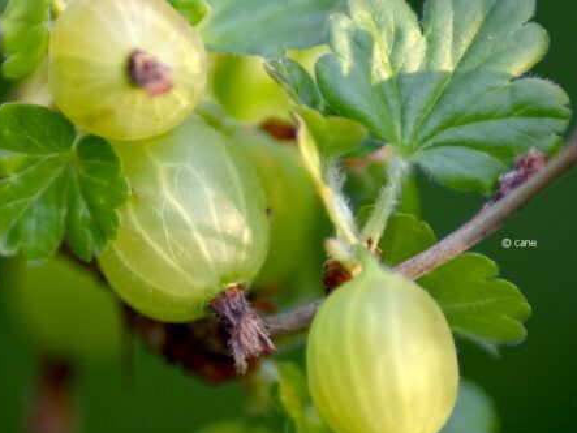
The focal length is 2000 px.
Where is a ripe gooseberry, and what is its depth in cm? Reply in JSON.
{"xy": [188, 230], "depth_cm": 20.3}
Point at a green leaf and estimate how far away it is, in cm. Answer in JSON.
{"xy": [44, 184], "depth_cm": 21.2}
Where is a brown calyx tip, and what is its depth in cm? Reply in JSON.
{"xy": [241, 328], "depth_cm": 20.0}
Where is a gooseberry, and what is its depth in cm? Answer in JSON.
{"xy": [383, 364], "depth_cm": 18.5}
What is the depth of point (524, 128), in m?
0.212
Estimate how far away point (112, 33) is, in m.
0.193
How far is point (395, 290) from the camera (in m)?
0.187
